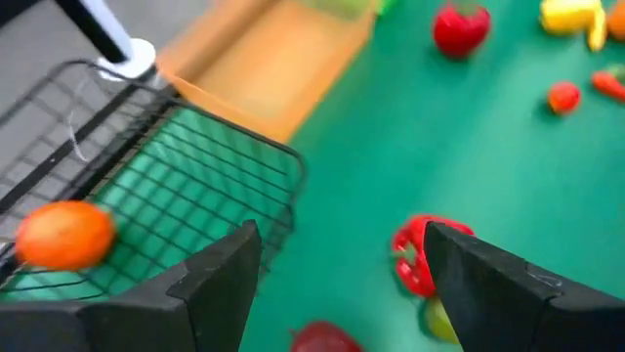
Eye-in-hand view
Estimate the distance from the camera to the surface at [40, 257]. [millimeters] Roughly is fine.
~291 mm
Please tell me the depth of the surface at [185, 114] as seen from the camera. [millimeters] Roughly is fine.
~429 mm
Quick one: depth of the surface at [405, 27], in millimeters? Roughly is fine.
~463 mm
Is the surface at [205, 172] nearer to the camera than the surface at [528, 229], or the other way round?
the surface at [528, 229]
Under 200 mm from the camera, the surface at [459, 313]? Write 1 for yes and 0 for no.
1
